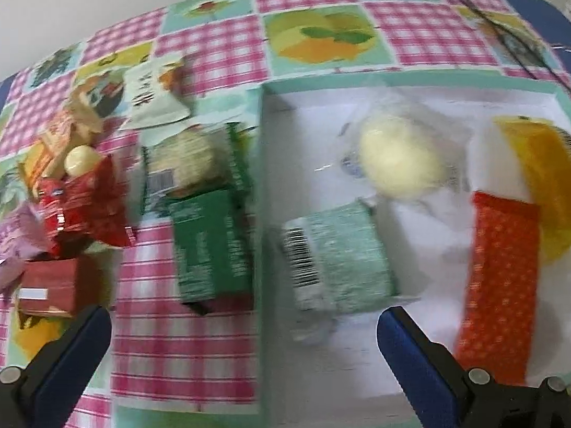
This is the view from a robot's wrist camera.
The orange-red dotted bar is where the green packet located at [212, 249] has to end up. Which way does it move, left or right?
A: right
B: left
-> A
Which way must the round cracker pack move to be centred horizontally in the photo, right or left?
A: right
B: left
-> A
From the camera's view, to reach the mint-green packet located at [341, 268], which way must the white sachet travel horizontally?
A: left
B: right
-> B
